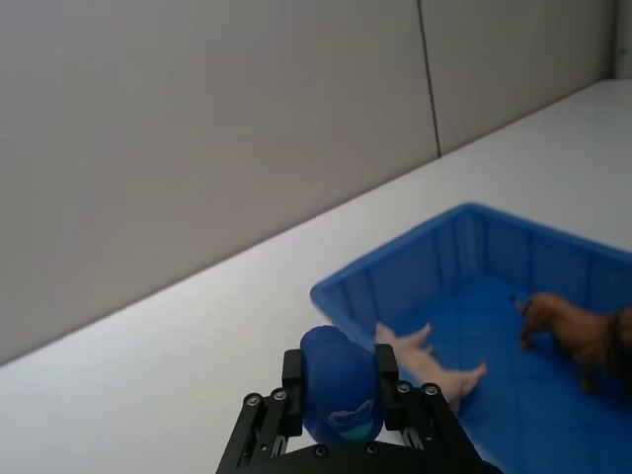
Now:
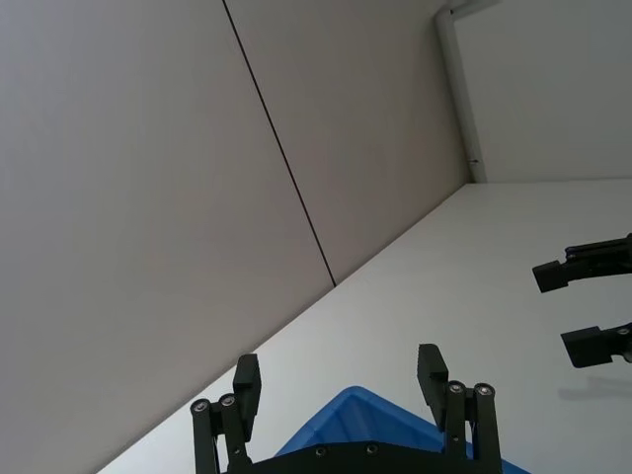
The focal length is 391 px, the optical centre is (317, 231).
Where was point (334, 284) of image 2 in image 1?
[439, 155]
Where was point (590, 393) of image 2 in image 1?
out of view
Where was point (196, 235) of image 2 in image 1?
[324, 71]
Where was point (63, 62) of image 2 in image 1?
out of view
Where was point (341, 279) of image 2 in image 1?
[446, 152]
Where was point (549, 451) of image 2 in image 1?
out of view
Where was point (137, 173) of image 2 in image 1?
out of view
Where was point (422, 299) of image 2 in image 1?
[534, 172]
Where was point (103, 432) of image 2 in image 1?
[226, 229]
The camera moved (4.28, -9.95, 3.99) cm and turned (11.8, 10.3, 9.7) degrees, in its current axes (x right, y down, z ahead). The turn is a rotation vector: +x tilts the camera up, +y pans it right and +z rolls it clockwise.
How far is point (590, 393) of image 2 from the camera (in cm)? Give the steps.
Same point in image 1: out of view, so can't triangulate
Depth by eye ≈ 33.1 cm
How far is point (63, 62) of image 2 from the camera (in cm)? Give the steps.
Same point in image 1: out of view, so can't triangulate
Depth by eye ≈ 40.0 cm
